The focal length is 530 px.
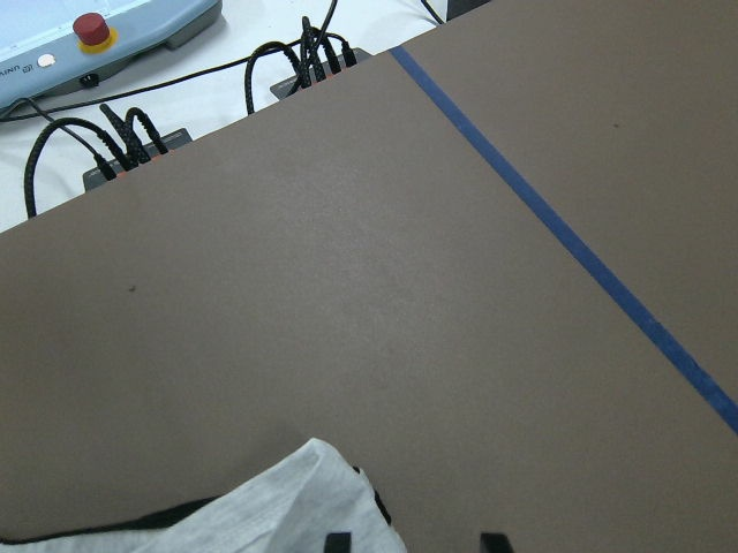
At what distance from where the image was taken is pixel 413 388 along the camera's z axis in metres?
0.26

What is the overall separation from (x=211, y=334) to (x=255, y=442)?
6.2 centimetres

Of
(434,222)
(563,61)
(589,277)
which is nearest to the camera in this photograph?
(589,277)

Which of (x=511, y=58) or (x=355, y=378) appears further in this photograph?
(x=511, y=58)

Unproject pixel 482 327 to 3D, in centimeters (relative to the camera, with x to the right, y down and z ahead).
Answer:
(5.6, 2.7, 26.8)

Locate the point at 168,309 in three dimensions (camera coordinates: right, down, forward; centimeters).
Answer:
(-10.7, 1.8, 28.3)

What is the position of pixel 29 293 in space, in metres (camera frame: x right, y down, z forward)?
(-0.187, 0.010, 0.292)

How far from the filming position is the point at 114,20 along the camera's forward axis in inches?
19.47

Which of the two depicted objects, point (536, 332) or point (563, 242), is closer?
point (536, 332)

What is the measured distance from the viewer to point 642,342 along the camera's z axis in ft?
0.85

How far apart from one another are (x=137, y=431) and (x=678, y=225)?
0.976ft

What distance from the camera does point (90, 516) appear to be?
236mm

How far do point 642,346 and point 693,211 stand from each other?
8.9 centimetres

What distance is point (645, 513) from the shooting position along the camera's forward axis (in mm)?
224

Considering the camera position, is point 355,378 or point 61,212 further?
point 61,212

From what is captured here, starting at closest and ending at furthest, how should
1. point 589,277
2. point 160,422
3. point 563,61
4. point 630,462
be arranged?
point 630,462 → point 160,422 → point 589,277 → point 563,61

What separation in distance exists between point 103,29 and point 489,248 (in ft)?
1.37

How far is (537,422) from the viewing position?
0.24 meters

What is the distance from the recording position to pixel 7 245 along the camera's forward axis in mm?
308

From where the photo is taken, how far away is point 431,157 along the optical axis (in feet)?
1.05

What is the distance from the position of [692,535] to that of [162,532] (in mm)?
222

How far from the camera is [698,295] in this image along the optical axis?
26.9 cm

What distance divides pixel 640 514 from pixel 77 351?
276 millimetres
